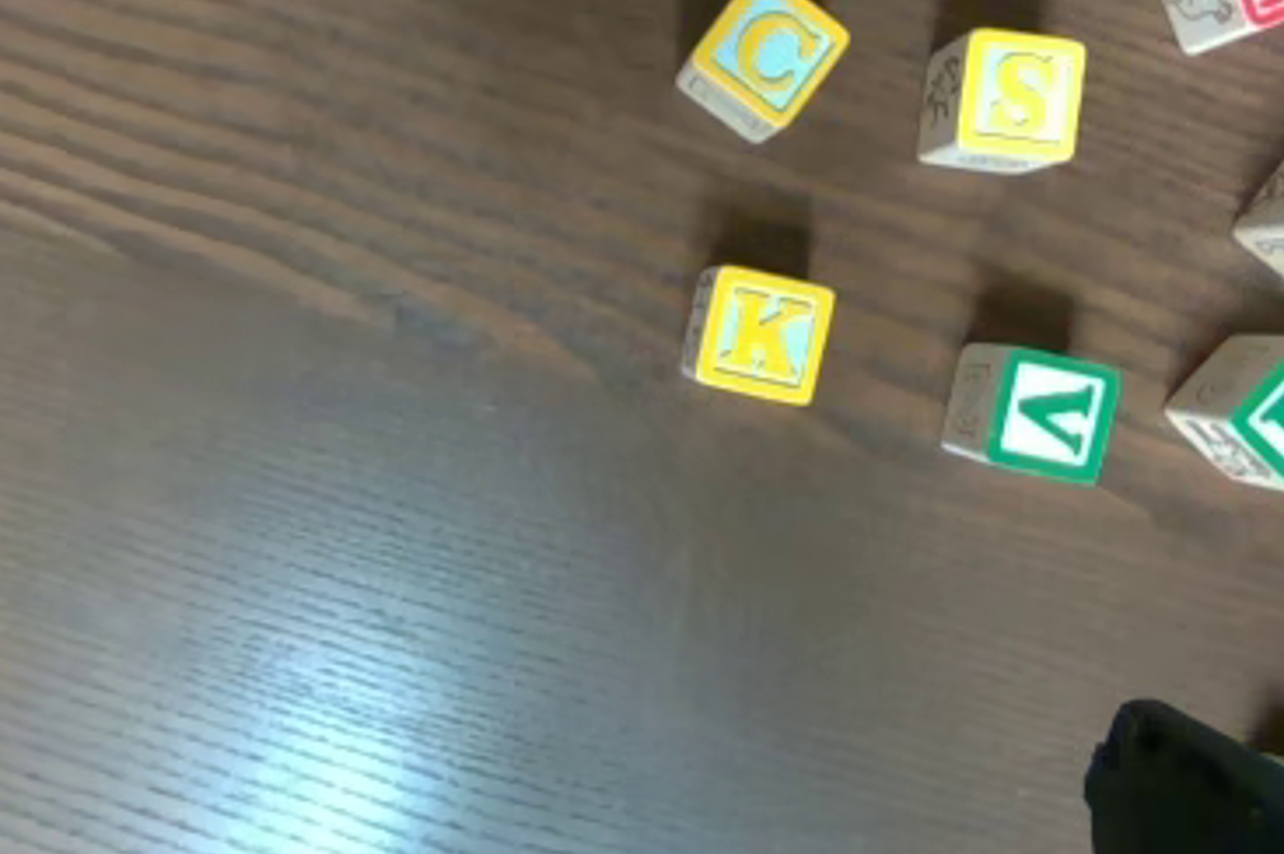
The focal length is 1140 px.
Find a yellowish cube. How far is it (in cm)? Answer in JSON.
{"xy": [760, 323], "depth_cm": 28.5}
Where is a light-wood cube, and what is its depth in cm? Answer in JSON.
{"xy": [998, 106], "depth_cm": 28.3}
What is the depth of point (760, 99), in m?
0.283
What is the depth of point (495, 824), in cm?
32.3
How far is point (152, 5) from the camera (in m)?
0.311
